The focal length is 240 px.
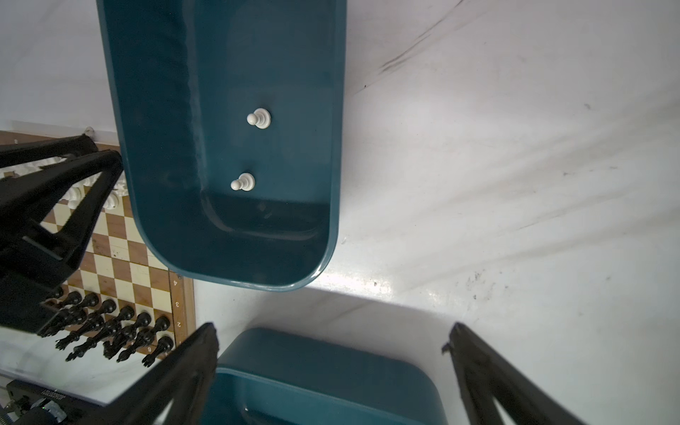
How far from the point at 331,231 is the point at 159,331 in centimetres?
25.5

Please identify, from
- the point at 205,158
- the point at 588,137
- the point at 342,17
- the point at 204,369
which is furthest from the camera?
the point at 205,158

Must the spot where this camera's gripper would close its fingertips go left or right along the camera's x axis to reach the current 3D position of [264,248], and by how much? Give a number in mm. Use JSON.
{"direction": "left", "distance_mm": 57}

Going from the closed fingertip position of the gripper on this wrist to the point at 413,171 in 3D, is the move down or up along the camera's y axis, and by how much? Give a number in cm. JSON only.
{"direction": "up", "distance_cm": 7.3}

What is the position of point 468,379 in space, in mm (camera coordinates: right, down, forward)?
(48, 58, 83)

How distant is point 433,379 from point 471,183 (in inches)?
7.31

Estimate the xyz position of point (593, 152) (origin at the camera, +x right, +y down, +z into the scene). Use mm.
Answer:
(188, -33, 170)

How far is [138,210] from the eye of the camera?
184 mm

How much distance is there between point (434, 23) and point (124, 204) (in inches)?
12.98

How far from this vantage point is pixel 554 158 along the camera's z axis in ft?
0.58

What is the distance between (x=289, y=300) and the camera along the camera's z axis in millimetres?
252

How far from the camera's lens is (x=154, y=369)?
69mm

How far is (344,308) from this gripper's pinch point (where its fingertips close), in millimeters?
156

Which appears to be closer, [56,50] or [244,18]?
[244,18]

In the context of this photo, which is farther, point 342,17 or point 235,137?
point 235,137

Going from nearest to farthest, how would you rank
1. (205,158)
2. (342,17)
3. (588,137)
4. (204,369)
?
(204,369) → (342,17) → (588,137) → (205,158)

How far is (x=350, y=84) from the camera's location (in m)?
0.19

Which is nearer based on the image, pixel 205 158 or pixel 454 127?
pixel 454 127

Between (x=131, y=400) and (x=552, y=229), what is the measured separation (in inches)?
10.16

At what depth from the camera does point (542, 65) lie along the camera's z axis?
0.17 m

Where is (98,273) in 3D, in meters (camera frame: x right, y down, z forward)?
(-0.276, 0.081, 0.282)

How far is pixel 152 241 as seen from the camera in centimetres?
18.7

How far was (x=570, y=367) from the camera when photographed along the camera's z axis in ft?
0.67

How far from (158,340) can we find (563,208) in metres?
0.42

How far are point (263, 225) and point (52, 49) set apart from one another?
0.927 feet

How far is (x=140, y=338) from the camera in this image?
0.907 ft

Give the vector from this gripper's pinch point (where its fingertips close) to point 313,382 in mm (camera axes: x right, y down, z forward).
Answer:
(-14, 90, 101)
